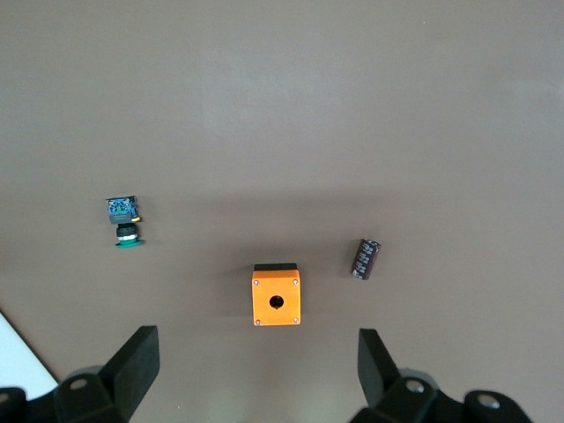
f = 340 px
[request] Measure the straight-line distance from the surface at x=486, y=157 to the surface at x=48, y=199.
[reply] approximately 70.2 cm
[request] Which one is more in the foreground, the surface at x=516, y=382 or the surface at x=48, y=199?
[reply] the surface at x=48, y=199
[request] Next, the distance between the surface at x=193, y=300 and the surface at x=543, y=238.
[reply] approximately 60.6 cm
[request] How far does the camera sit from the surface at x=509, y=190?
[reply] approximately 55.6 cm
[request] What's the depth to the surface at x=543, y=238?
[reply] approximately 57.6 cm
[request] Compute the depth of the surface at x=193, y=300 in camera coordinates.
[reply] approximately 58.0 cm
